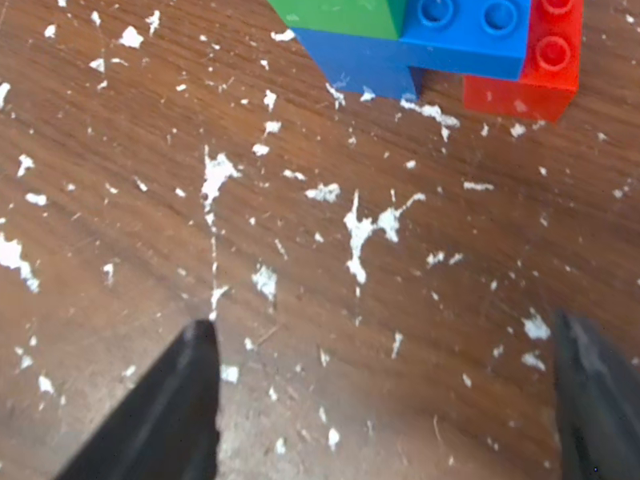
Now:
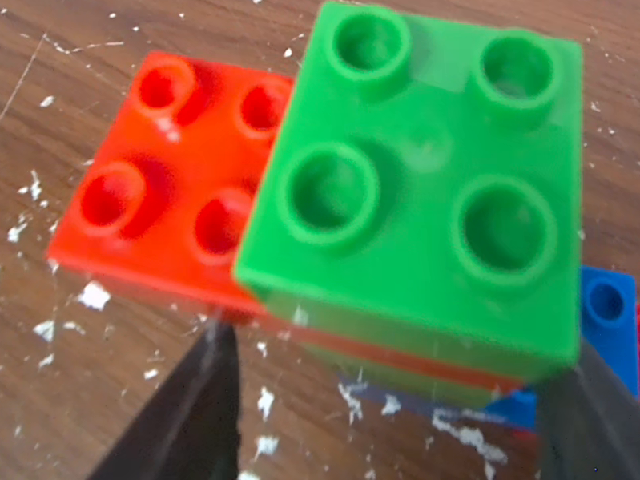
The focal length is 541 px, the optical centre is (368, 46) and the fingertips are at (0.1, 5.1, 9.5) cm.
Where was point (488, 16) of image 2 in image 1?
out of view
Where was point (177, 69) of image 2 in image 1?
out of view
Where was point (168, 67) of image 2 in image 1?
out of view
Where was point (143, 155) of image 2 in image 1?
out of view
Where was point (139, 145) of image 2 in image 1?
out of view
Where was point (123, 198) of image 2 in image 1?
out of view
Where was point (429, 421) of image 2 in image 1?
[398, 102]
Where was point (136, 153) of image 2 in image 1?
out of view
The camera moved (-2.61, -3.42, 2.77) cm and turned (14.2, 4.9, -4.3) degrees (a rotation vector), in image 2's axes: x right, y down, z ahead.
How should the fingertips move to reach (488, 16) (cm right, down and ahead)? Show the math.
Same point in image 1: out of view, so can't triangulate
Estimated depth ≈ 23.0 cm
Right of the camera = (x - centre x) · depth / focal length = (488 - 368) · 23.0 / 541 = 5.1 cm
Down from the camera = (y - centre y) · depth / focal length = (16 - 46) · 23.0 / 541 = -1.3 cm
Offset = (right, down, depth) - fingertips = (5.1, -1.3, 23.0) - (0.1, 5.1, 9.5) = (5.0, -6.4, 13.5) cm
Between the fingers? no
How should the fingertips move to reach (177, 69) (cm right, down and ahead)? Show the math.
Same point in image 1: out of view, so can't triangulate
Estimated depth ≈ 8.0 cm
Right of the camera = (x - centre x) · depth / focal length = (177 - 368) · 8.0 / 541 = -2.8 cm
Down from the camera = (y - centre y) · depth / focal length = (69 - 46) · 8.0 / 541 = 0.3 cm
Offset = (right, down, depth) - fingertips = (-2.8, 0.3, 8.0) - (0.1, 5.1, 9.5) = (-2.9, -4.8, -1.5) cm
Between the fingers? no
